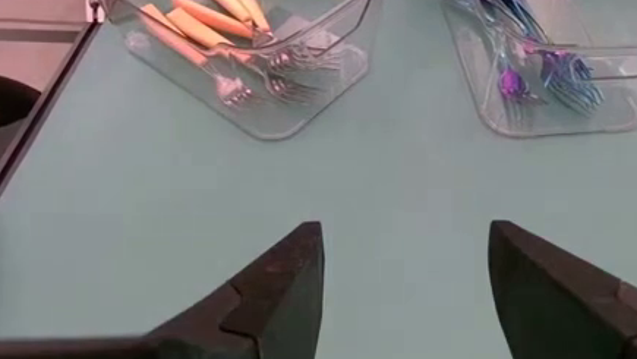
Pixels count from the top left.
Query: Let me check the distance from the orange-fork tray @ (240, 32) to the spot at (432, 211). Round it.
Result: 10 inches
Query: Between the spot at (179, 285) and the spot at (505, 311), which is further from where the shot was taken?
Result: the spot at (179, 285)
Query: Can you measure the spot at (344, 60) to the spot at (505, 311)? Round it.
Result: 16 inches
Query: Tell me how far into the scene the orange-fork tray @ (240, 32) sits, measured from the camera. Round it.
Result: 19 inches
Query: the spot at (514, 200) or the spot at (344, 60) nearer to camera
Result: the spot at (514, 200)
